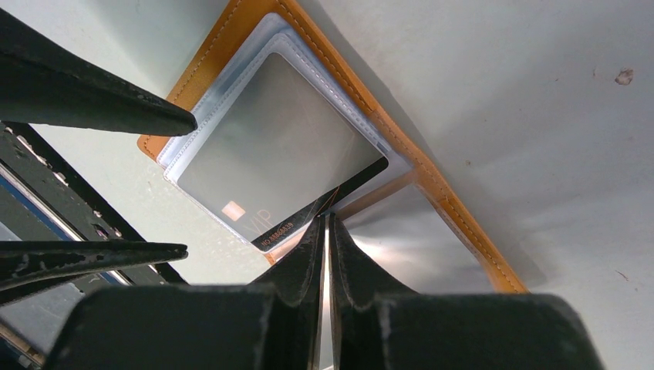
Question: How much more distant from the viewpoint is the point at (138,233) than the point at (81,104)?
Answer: about 5.0 inches

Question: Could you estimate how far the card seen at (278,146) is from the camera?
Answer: about 4.9 inches

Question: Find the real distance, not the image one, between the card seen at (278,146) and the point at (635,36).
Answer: about 4.3 inches

